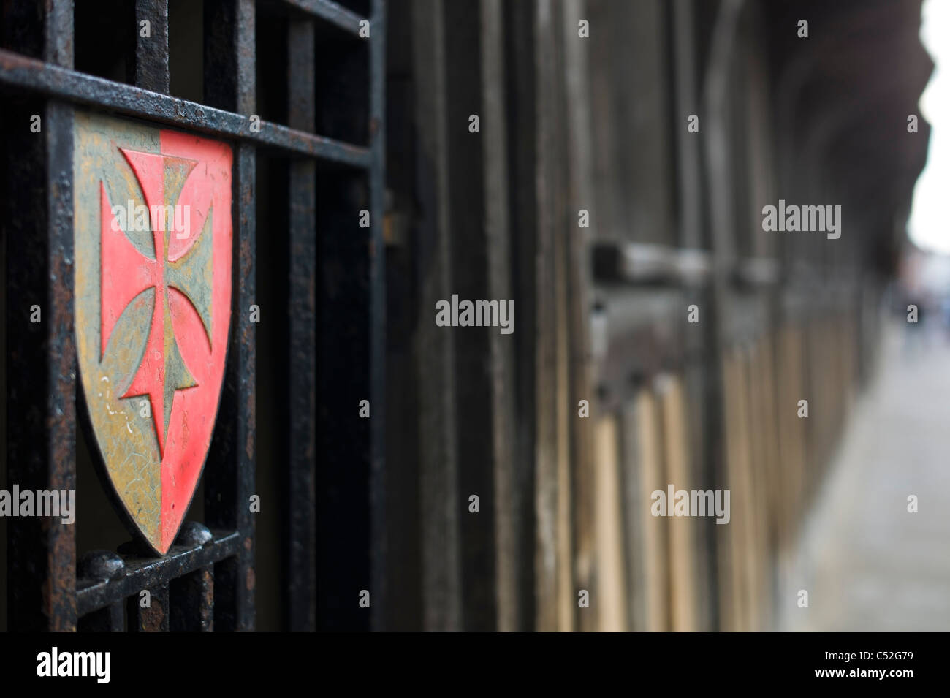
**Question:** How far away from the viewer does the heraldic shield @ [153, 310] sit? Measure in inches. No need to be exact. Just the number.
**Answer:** 31

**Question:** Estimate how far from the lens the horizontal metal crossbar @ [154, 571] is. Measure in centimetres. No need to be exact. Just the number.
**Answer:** 79

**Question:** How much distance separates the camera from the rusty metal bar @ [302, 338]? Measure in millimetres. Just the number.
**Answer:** 922

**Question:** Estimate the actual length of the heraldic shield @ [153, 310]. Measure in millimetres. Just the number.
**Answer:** 202

